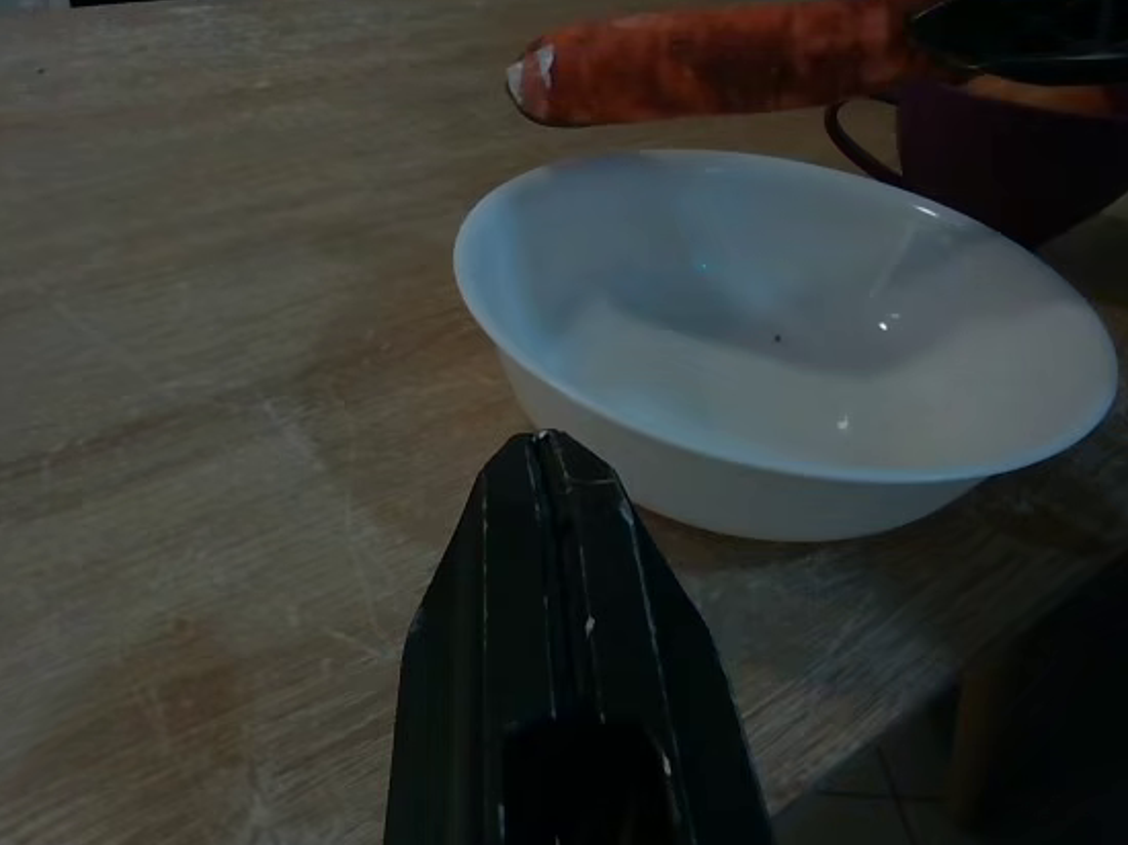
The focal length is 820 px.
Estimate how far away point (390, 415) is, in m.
0.233
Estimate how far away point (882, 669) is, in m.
0.172
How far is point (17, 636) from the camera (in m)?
0.169
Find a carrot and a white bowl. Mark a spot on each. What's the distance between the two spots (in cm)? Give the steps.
Carrot: at (759, 56), depth ≈ 21.5 cm
White bowl: at (800, 353), depth ≈ 25.9 cm
Offset across the image ≈ 8.3 cm
Depth offset = 25.9 - 21.5 = 4.4 cm
Total distance = sqrt(offset across the image^2 + depth offset^2) = sqrt(8.3^2 + 4.4^2) = 9.4 cm
